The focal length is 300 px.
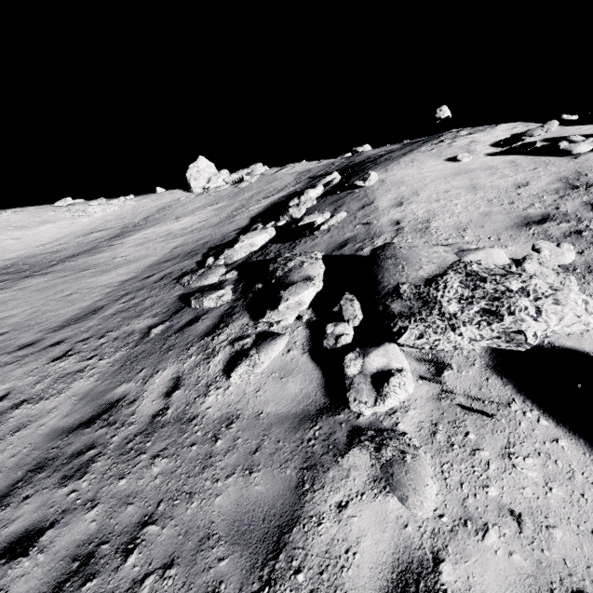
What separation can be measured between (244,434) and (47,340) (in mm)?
7650

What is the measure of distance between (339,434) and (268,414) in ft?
3.49

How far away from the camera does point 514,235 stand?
604 centimetres

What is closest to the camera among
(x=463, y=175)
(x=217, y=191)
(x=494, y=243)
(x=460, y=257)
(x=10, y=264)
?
(x=460, y=257)

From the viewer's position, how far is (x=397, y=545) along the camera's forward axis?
8.31ft

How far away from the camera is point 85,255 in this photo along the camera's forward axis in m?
18.0

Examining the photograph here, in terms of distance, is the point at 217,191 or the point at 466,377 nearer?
the point at 466,377

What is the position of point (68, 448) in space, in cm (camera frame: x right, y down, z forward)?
(-349, 232, 457)

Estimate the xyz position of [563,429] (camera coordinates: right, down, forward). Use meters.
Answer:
(2.71, 1.35, 3.02)

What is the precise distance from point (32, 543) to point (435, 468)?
14.6 ft

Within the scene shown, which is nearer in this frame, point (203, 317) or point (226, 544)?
point (226, 544)

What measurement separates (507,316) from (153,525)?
454 cm

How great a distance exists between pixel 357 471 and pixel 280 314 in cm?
282

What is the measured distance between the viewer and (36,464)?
4.43 metres

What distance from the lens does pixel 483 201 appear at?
757cm

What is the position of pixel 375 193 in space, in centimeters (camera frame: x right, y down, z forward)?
(257, -336, 967)

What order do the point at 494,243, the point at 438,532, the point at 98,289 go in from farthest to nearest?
the point at 98,289 → the point at 494,243 → the point at 438,532

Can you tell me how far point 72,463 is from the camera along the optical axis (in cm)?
426

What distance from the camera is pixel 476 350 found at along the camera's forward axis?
410cm

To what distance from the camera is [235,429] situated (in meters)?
4.05

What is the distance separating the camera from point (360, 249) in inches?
262

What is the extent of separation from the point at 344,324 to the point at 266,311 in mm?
1548

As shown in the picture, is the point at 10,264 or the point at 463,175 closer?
the point at 463,175
